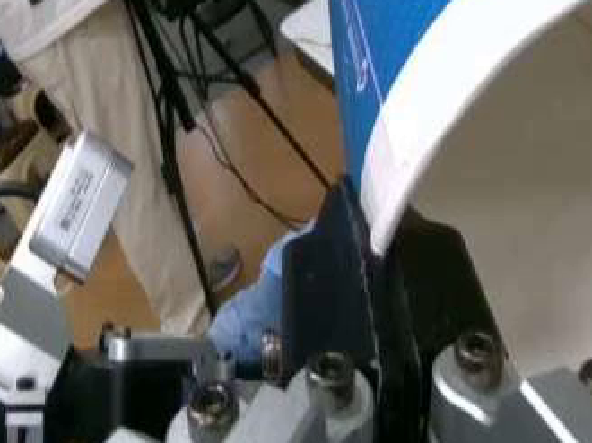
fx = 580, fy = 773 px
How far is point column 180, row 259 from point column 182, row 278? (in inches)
1.8 inches
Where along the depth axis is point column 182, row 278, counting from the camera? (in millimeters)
1567 millimeters
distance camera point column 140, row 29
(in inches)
56.1 inches
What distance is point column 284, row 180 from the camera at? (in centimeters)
221.2 centimeters
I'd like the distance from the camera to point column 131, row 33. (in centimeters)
133.9 centimeters
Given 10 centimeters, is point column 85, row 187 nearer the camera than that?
no
